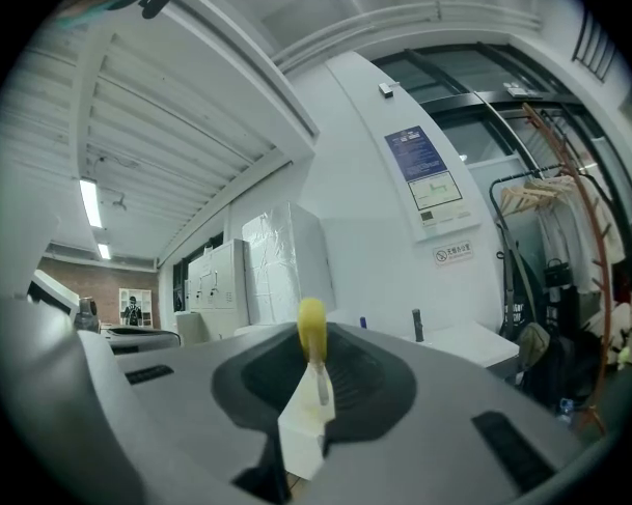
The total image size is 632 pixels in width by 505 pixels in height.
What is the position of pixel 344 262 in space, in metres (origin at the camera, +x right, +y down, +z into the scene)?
(0.192, 0.072, 1.065)

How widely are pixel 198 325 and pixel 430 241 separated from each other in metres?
1.84

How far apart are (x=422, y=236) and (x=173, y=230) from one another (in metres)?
4.13

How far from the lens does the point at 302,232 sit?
909mm

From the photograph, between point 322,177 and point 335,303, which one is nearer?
point 335,303

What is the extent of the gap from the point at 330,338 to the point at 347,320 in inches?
39.19

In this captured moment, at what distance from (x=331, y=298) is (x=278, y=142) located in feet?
4.39

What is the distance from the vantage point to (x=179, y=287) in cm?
341.7

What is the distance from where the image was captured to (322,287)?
3.082 ft

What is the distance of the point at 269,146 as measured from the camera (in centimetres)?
147.7

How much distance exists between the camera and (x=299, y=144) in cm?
123.6

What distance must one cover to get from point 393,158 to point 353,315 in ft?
3.77

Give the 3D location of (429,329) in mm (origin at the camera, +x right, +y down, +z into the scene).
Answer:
(658, 455, 748)

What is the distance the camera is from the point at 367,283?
0.97 m

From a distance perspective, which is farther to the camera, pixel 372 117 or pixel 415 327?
pixel 372 117

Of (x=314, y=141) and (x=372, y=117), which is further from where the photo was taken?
(x=314, y=141)

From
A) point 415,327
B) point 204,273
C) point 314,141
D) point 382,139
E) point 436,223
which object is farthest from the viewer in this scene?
point 314,141

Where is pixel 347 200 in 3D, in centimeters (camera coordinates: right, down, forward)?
(23.3, -39.0, 112.7)

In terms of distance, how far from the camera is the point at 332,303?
1002 millimetres

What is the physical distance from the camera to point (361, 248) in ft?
3.36

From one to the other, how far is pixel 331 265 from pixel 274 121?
1.19 metres

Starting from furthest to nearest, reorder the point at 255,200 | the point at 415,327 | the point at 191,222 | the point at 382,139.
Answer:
the point at 191,222 → the point at 255,200 → the point at 382,139 → the point at 415,327

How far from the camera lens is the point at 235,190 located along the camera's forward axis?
179.8cm
